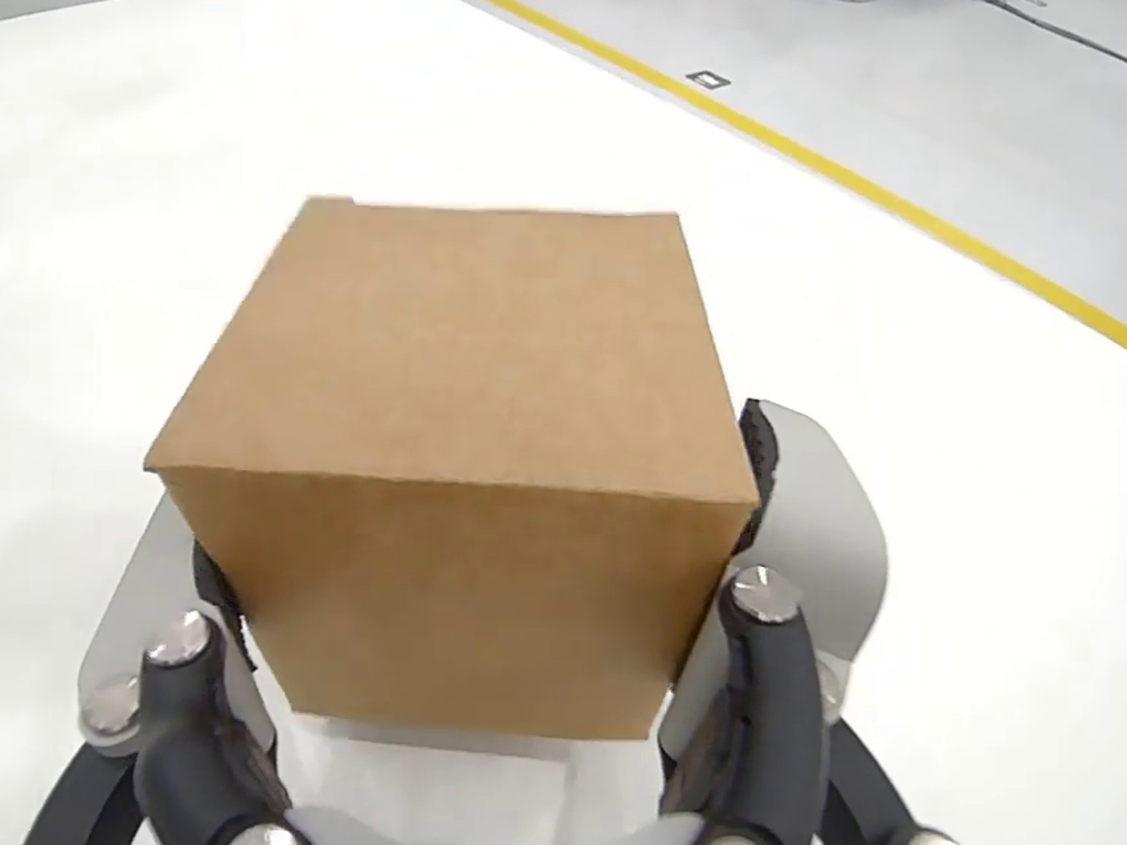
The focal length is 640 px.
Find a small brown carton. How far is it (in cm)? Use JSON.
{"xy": [460, 435], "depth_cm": 8.5}
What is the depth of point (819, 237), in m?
0.320
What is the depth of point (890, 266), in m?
0.306
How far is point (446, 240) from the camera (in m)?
0.115
